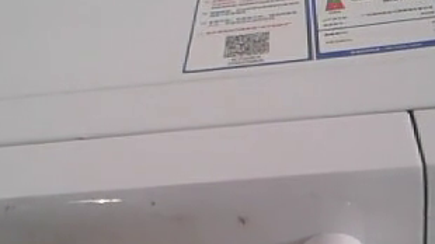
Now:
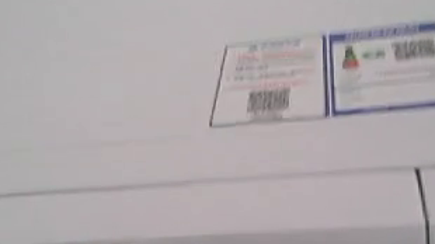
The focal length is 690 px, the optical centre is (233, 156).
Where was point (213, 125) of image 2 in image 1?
[187, 71]
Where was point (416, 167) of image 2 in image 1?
[409, 108]
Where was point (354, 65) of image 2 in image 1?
[338, 7]
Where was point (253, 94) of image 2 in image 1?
[230, 39]
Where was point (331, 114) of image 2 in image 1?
[316, 56]
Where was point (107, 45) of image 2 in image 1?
out of view
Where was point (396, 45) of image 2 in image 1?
out of view
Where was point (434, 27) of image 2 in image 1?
out of view
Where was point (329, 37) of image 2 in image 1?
out of view
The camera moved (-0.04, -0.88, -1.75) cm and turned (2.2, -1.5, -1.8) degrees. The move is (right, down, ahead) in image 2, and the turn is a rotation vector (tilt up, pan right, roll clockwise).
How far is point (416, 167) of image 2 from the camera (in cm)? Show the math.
Same point in image 1: (409, 108)
Lens distortion: small
Without the rotation = (409, 108) rotated by (-2.2, 1.5, 1.8) degrees = (429, 140)
Parallax in y = 140 − 167 = -27 px
Pixels from centre = 140 − 156 = -16 px
Depth = (focal length × move down − pixels from centre × move ahead) ÷ parallax = (690 × (-0.88) − (-16) × (-1.75)) ÷ (-27) = (-607.2 − 28) ÷ (-27) = -635.2 ÷ (-27) = 23.5 cm
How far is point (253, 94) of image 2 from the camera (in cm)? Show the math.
Same point in image 1: (230, 39)
Lens distortion: small
Without the rotation = (230, 39) rotated by (-2.2, 1.5, 1.8) degrees = (251, 66)
Parallax in y = 66 − 94 = -28 px
Pixels from centre = 66 − 156 = -90 px
Depth = (focal length × move down − pixels from centre × move ahead) ÷ parallax = (690 × (-0.88) − (-90) × (-1.75)) ÷ (-28) = (-607.2 − 157.5) ÷ (-28) = -764.7 ÷ (-28) = 27.3 cm
